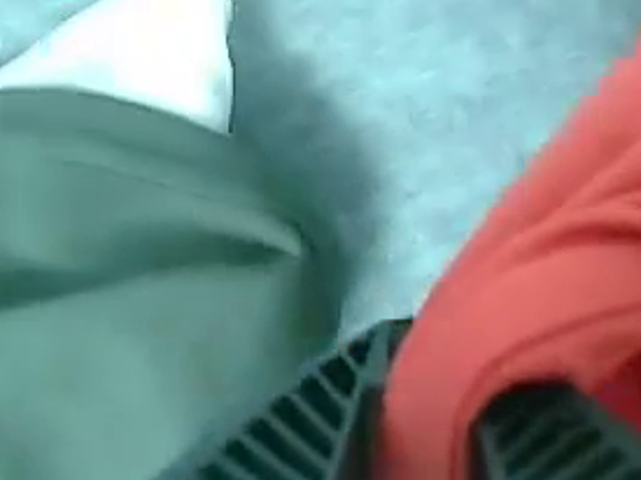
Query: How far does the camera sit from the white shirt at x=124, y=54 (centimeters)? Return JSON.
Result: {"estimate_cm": 26.6}
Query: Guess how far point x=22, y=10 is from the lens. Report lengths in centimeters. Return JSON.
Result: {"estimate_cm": 31.3}
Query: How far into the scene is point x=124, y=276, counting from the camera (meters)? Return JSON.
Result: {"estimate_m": 0.232}
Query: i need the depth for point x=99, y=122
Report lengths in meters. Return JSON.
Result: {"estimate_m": 0.249}
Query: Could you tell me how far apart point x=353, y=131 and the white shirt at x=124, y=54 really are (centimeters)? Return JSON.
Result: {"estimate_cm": 6.0}
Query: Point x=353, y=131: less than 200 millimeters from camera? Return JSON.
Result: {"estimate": false}
